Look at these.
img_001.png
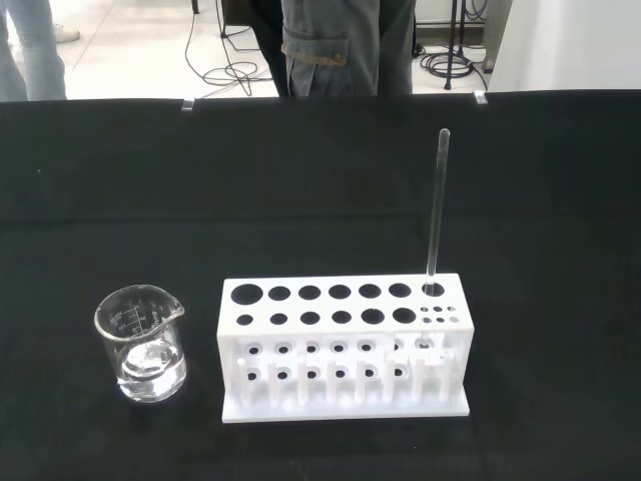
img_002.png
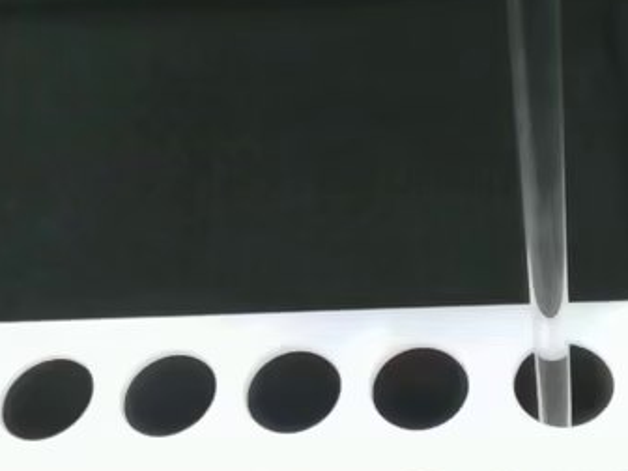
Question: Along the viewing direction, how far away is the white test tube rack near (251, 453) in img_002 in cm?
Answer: 24.9cm

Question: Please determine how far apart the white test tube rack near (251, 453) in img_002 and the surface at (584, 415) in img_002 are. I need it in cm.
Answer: 7.4cm

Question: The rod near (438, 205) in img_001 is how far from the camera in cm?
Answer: 54.1cm

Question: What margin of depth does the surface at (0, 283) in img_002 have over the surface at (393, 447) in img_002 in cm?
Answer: 16.0cm

